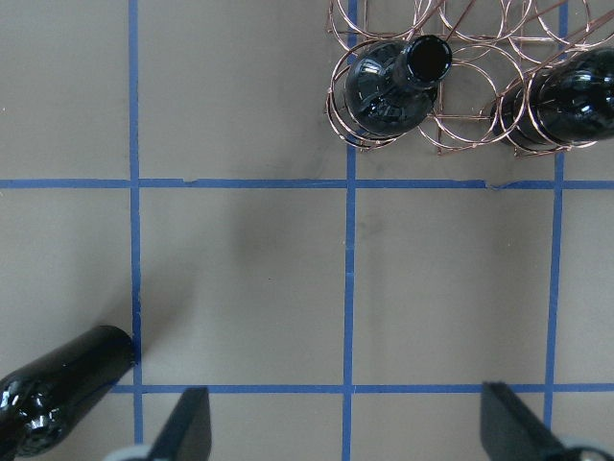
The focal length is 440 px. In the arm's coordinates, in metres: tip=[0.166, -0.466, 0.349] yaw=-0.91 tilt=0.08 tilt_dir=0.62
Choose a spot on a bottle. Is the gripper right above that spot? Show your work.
Bottle: pixel (399, 103)
Going straight down, the gripper lands at: (319, 277)
Gap right in the image ≈ 0.056 m
Gap up in the image ≈ 0.148 m
Image right, in the arm's axes = (cos(yaw), sin(yaw)) = (cos(-0.91), sin(-0.91)) = (0.614, -0.790)
Image up, in the arm's axes = (-sin(yaw), cos(yaw)) = (0.790, 0.614)
Move = gap right × image right + gap up × image up = 0.056 × (0.614, -0.790) + 0.148 × (0.790, 0.614) = (0.151, 0.047) m
Goal = tip + move = (0.166, -0.466) + (0.151, 0.047) = (0.317, -0.419) m
Distance to move = √(0.151² + 0.047²) = 0.158 m
Lined up (within 0.02 m)? 0.158 ≥ 0.02, so no
